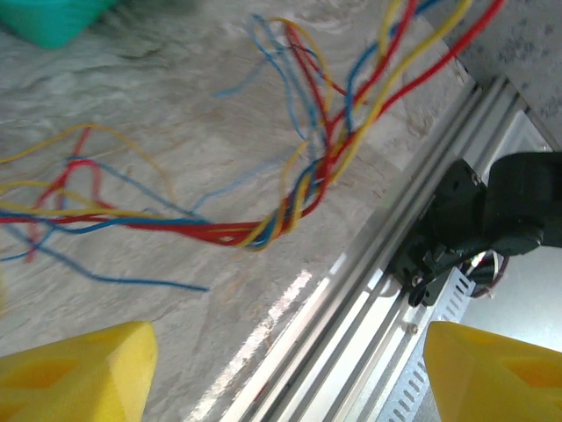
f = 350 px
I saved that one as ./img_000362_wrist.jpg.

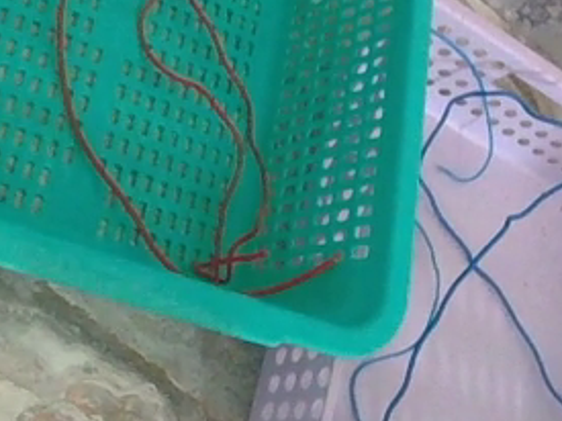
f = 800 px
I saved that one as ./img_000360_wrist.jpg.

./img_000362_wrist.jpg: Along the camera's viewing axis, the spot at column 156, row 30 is 325 millimetres out.
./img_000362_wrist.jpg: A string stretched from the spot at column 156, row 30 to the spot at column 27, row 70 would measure 116 millimetres.
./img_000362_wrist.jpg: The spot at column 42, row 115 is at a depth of 271 millimetres.
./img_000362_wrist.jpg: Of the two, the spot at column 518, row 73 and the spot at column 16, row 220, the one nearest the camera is the spot at column 16, row 220.
